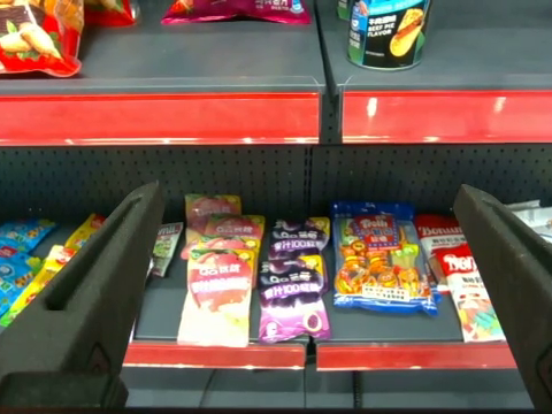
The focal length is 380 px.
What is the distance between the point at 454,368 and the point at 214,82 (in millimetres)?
571

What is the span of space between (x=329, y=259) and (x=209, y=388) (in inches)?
19.41

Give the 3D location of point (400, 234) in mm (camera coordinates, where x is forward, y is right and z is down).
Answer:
(687, 230, 51)

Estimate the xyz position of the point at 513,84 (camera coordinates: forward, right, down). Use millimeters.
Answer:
(282, 181, -93)

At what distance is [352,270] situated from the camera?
631 mm

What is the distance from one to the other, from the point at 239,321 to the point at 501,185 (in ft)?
1.87

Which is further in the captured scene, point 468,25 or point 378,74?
point 468,25

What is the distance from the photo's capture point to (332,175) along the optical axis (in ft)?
2.35

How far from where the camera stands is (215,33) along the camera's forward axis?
0.41 meters

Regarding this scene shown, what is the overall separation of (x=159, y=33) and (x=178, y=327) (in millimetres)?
425

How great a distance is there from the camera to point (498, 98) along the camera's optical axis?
11.16 inches

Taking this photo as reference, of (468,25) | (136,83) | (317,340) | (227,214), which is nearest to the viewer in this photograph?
(136,83)

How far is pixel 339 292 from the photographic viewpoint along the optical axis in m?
0.60

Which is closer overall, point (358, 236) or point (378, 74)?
point (378, 74)

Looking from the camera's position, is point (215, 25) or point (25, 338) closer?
point (25, 338)

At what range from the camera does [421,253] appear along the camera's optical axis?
66.5 cm

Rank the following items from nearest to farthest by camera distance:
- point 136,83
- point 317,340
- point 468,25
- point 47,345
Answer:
point 47,345
point 136,83
point 468,25
point 317,340

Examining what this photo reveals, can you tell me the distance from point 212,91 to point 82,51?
172 millimetres

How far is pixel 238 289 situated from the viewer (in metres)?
0.62

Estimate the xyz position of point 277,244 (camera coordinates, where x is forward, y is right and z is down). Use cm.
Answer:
(70.4, 0.4, 7.1)

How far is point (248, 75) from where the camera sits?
1.023 ft

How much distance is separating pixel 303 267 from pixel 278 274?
4.4 cm

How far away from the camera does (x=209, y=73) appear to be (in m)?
0.32
